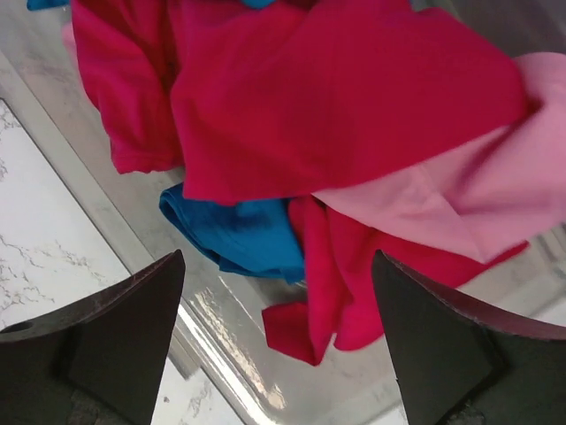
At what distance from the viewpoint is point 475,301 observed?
0.092 meters

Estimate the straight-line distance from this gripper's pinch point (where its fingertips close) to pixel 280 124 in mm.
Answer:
95

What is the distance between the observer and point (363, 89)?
196 millimetres

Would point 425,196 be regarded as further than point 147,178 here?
No

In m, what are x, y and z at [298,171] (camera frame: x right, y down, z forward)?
(0.011, -0.026, 0.217)

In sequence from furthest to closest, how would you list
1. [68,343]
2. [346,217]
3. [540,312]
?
[540,312]
[346,217]
[68,343]

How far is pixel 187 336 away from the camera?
0.312 m

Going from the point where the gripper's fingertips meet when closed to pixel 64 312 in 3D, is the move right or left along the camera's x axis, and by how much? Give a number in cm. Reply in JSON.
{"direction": "left", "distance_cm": 5.3}

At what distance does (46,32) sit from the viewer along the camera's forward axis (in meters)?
0.305

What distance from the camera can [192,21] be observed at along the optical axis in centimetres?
19.9

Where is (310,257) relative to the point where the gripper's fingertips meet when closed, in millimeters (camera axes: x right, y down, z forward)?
(23, 10, 93)

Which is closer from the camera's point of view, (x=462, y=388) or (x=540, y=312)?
(x=462, y=388)

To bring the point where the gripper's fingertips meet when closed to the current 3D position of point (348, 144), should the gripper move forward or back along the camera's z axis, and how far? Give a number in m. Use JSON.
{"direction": "forward", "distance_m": 0.060}

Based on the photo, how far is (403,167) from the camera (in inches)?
8.42

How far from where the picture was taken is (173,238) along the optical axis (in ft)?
1.009

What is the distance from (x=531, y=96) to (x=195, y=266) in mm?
276

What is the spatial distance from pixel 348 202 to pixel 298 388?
0.613 ft

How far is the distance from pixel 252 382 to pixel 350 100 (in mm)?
253

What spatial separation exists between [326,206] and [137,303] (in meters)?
0.153

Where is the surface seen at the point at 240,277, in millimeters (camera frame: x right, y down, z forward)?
(-36, 57, 306)

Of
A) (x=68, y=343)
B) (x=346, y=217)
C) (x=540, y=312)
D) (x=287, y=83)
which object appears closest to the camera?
(x=68, y=343)

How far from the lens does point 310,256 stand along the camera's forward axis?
9.54 inches

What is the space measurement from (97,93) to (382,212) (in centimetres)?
21.3

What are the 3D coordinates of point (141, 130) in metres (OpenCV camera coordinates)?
(-0.092, -0.055, 0.228)

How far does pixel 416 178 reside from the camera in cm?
21.4

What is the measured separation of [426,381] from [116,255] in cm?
28.9
